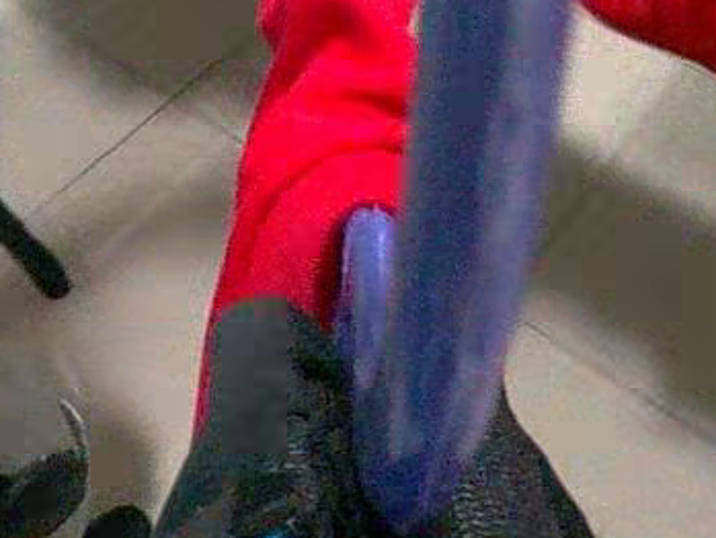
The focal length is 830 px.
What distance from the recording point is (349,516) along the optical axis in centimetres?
6.1

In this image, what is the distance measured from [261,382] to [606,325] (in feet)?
3.242

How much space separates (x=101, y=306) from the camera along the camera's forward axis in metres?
1.004

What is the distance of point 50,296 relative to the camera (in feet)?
3.318

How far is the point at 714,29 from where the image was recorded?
0.341 meters

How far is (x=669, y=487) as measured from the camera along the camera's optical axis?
90.4 centimetres

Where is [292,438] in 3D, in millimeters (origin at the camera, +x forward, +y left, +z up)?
(63, 5, -13)

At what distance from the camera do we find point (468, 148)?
70mm

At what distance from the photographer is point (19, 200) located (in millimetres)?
1103

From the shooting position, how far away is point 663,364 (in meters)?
0.980

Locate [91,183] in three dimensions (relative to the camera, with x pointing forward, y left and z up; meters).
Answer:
(1.126, 0.370, 0.118)

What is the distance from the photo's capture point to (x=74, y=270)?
104.0 centimetres

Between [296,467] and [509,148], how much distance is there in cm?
3.2

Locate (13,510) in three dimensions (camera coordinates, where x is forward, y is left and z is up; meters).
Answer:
(0.529, 0.228, -0.160)

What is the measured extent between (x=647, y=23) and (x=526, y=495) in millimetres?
340
